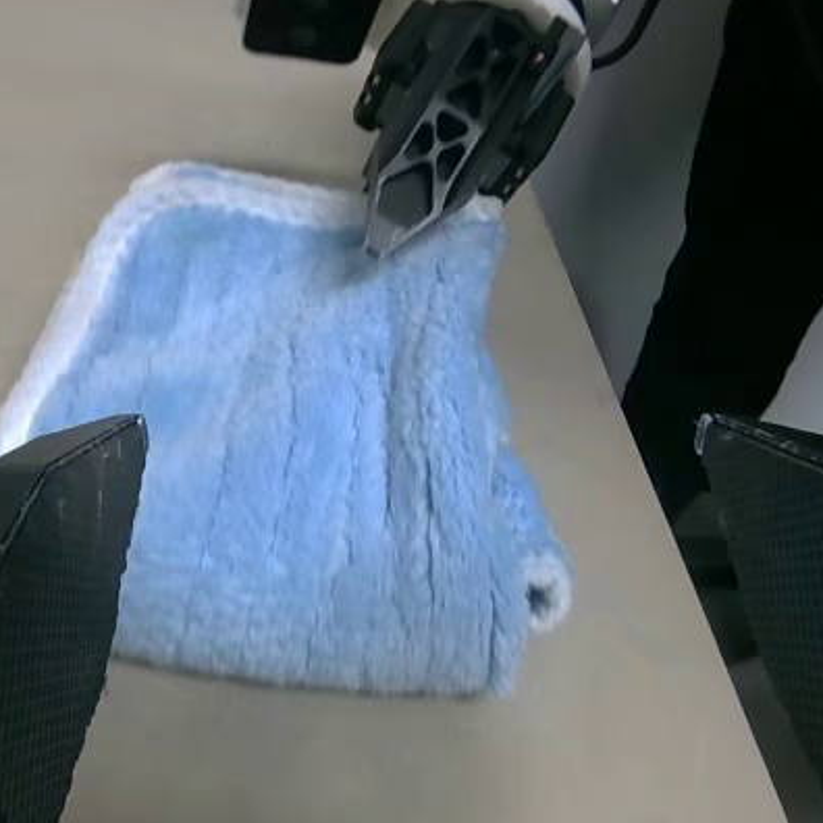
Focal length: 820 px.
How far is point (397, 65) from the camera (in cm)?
25.3
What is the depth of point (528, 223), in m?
0.338
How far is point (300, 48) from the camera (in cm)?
26.5
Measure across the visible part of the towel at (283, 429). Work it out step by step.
Real size ≈ 13.0 cm
Edge pixels: (12, 396), (515, 458)
Apparent size = √((515 - 12)² + (458 - 396)²) = 507 px
